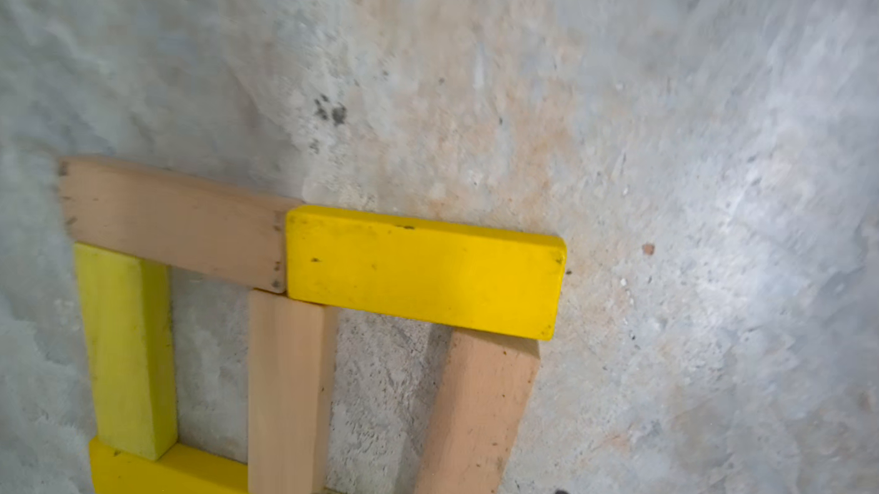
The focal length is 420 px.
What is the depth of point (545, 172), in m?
0.126
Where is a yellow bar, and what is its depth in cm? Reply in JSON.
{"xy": [188, 486], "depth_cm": 18.0}
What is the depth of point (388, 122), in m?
0.130
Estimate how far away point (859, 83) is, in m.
0.108
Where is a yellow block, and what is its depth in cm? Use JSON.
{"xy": [471, 277], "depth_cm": 12.8}
